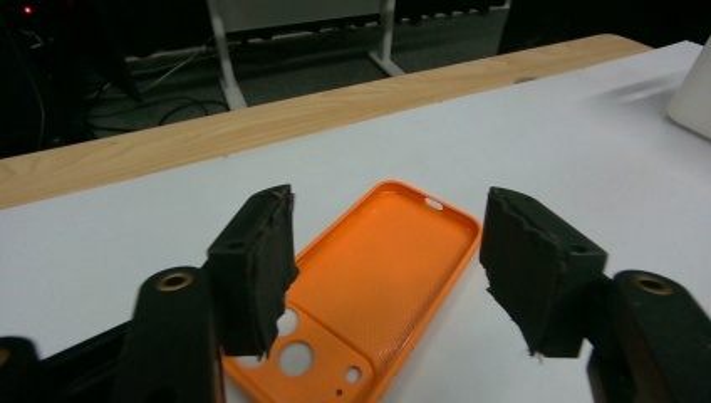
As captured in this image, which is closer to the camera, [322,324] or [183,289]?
[183,289]

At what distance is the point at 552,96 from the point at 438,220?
8.79 inches

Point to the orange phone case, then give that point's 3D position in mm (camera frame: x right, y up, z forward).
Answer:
(381, 277), at (14, -41, 200)

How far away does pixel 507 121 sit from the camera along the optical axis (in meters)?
0.322

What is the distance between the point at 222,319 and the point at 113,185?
0.736 ft

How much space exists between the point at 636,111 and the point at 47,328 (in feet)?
1.539

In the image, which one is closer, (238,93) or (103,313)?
(103,313)

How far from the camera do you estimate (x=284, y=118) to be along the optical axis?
34.7cm

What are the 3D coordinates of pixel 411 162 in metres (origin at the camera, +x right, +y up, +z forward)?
(0.042, 0.030, 0.276)

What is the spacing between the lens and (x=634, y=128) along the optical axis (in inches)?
12.63

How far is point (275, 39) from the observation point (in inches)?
79.21

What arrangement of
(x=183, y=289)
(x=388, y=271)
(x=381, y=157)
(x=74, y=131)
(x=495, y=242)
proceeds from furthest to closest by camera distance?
(x=74, y=131) > (x=381, y=157) > (x=388, y=271) > (x=495, y=242) > (x=183, y=289)

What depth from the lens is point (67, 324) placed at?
0.574 ft

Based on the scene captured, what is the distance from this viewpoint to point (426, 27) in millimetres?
2250

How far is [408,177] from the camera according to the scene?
0.263 metres

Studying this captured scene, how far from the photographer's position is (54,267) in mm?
198

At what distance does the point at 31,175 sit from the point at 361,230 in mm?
258

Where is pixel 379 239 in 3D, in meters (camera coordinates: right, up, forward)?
(0.015, -0.022, 0.220)
